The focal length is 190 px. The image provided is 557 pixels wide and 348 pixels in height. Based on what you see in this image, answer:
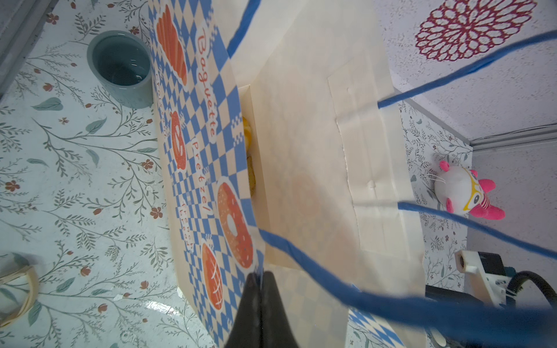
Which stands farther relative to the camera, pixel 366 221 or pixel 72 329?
pixel 72 329

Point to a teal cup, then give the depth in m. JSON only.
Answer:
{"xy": [120, 69], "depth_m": 0.312}

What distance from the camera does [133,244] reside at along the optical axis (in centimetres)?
31.2

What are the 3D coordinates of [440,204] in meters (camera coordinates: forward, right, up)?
(0.589, 0.542, -0.090)

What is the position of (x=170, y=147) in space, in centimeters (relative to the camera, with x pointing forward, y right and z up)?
(20.4, -9.6, 2.5)

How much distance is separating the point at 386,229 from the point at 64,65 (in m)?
0.477

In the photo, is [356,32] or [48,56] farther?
[48,56]

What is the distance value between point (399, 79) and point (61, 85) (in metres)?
0.774

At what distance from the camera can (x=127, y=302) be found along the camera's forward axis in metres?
0.302

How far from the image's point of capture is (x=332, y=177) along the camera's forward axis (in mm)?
193

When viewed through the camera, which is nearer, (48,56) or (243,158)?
(243,158)

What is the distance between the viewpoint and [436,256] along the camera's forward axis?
565 millimetres

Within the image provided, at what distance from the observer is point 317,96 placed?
193 millimetres

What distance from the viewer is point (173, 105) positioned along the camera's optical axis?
0.538 ft

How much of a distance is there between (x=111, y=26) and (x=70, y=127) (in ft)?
0.574

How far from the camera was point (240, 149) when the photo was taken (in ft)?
0.276

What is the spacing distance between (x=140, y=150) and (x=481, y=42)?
0.728 m

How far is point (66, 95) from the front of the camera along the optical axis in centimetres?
29.8
